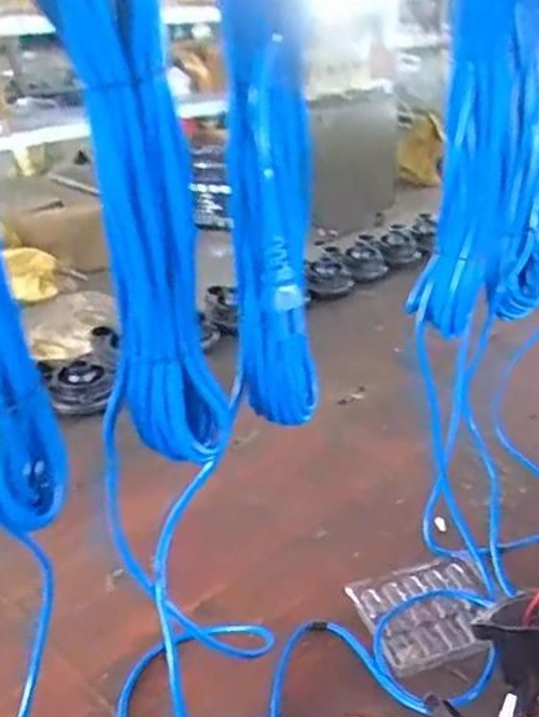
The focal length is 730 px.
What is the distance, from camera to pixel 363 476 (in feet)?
3.739

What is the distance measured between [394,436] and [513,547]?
31.7 cm

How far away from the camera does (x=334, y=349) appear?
1568 mm

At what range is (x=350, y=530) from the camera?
1018mm

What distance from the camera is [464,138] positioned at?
708mm

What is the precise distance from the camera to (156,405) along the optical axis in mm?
537

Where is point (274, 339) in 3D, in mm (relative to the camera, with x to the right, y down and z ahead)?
(5, -12, 578)

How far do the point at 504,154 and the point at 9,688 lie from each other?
0.783 meters

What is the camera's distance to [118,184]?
464 millimetres

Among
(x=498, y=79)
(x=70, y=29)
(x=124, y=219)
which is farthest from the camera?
(x=498, y=79)

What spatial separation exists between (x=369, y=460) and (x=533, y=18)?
0.663 metres

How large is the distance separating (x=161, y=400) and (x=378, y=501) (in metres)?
0.634

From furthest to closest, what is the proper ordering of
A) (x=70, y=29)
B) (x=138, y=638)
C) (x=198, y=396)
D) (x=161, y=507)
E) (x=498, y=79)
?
(x=161, y=507) > (x=138, y=638) > (x=498, y=79) > (x=198, y=396) > (x=70, y=29)

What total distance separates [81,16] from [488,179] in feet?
1.460

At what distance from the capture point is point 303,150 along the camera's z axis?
0.536 m

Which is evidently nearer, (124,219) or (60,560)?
(124,219)

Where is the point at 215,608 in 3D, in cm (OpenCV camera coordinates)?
(-6.5, 30.0, 84.1)

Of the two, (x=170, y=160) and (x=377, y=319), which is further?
(x=377, y=319)

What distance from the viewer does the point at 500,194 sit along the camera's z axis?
0.749 metres

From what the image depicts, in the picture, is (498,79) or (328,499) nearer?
(498,79)

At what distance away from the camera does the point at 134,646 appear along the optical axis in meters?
0.858

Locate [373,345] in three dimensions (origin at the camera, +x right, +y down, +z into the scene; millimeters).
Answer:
(225, -22, 1571)

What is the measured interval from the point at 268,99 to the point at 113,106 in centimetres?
10.9
